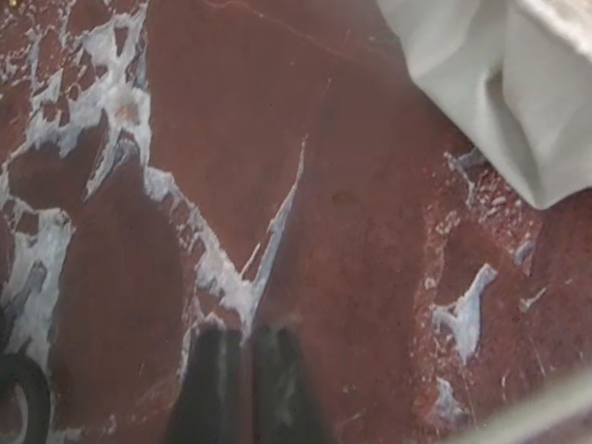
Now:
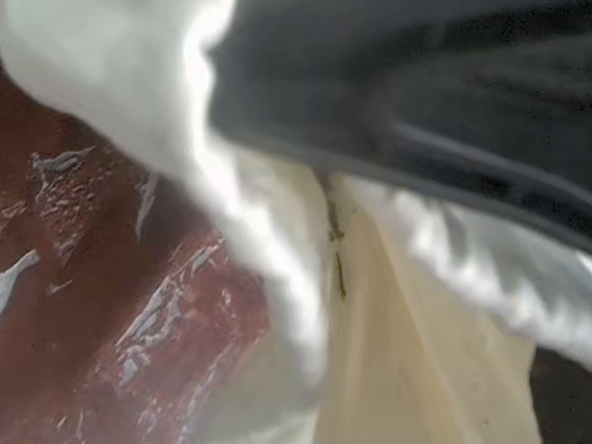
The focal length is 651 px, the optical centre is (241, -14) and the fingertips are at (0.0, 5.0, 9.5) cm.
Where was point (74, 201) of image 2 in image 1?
[511, 196]
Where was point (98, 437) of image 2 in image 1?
out of view
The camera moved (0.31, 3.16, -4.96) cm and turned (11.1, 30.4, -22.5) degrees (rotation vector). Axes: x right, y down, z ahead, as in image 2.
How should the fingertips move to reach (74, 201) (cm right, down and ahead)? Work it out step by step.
Same point in image 1: (511, 196)
Lens distortion: small
Without the rotation = (511, 196) rotated by (-11.1, -30.4, 22.5) degrees = (35, 360)
Shift in y = 360 − 201 = 159 px
Pixels from centre = 360 − (-14) = 374 px
Depth = (focal length × move down − pixels from centre × move ahead) / shift = (651 × 3.16 − 374 × (-4.96)) / 159 = (2057.16 − (-1855.04)) / 159 = 3912.2 / 159 = 24.6 cm
Right of the camera ≈ -6.4 cm
Down from the camera ≈ 7.6 cm
Offset = (right, down, depth) − fingertips = (-6.4, 7.6, 24.6) − (0.0, 5.0, 9.5) = (-6.4, 2.6, 15.1) cm
Would closing now pinch that exact spot? no
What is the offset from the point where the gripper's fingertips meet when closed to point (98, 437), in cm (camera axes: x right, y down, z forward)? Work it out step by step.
Same point in image 1: out of view, so can't triangulate
Depth by eye ≈ 21.4 cm
Right of the camera ≈ -4.7 cm
Down from the camera ≈ 13.9 cm
Offset = (right, down, depth) − fingertips = (-4.7, 13.9, 21.4) − (0.0, 5.0, 9.5) = (-4.7, 8.9, 11.9) cm
Would closing now pinch that exact spot? no
